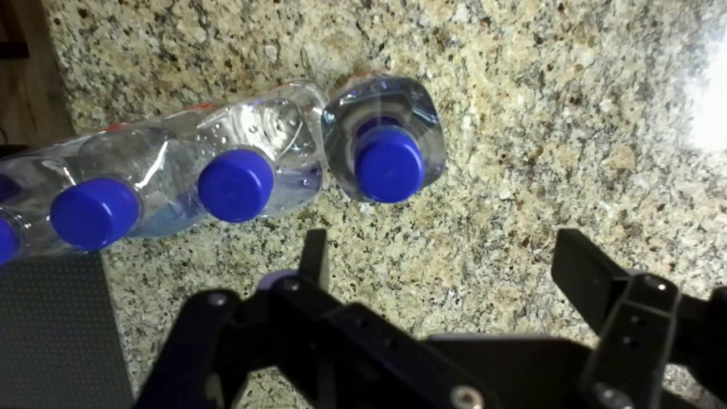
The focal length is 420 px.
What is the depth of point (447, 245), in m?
0.387
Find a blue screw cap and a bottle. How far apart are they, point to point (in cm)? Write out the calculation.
Blue screw cap: at (235, 180), depth ≈ 17.6 cm
Bottle: at (362, 151), depth ≈ 17.3 cm
Offset across the image ≈ 5.5 cm
Depth offset = 17.6 − 17.3 = 0.3 cm
Total distance = √(offset across the image² + depth offset²) = √(5.5² + 0.3²) = 5.5 cm
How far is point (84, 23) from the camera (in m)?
0.321
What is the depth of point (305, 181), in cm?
22.1
